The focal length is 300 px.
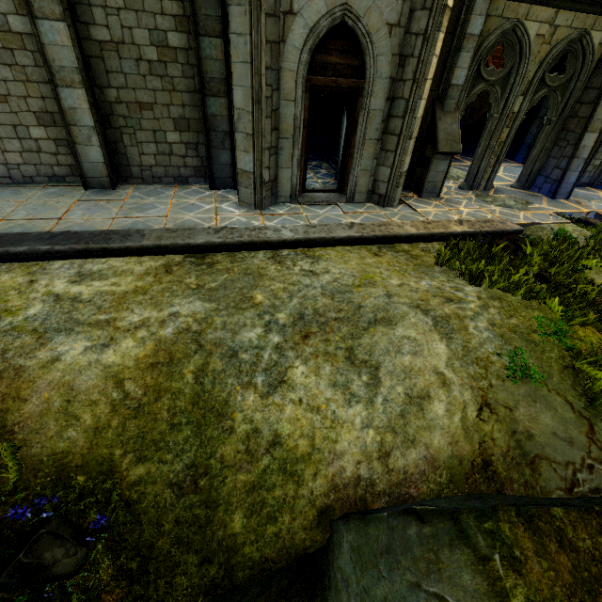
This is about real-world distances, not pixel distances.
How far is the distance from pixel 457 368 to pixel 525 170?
34.1ft

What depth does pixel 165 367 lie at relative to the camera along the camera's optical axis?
4043 millimetres

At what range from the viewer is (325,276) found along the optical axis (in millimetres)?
5504

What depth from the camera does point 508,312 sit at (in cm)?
455

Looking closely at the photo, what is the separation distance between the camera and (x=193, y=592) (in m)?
3.44

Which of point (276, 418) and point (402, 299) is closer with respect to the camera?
point (276, 418)

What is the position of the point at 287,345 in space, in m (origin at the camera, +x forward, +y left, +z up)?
(4.29, 0.19, -0.64)

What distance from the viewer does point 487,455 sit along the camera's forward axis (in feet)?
11.0

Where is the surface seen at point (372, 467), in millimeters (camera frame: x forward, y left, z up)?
(3539, -835, -1952)

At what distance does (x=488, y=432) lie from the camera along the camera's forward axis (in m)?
3.44

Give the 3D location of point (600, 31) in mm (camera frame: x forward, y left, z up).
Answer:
(8203, -8165, 7344)

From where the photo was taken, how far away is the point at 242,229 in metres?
6.53

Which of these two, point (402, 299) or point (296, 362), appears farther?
point (402, 299)

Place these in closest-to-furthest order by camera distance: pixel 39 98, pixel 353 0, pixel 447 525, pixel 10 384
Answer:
pixel 447 525 → pixel 10 384 → pixel 353 0 → pixel 39 98

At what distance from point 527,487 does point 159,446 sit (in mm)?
4179

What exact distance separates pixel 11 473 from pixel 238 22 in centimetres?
758

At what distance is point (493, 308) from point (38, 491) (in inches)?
242

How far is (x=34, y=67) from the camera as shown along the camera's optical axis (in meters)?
6.95

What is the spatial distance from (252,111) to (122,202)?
392 cm

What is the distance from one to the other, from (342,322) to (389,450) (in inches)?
70.4

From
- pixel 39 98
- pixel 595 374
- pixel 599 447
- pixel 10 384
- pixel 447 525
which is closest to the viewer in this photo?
pixel 447 525

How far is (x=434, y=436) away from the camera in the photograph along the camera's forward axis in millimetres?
3477

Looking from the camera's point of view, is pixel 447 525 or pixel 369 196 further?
pixel 369 196
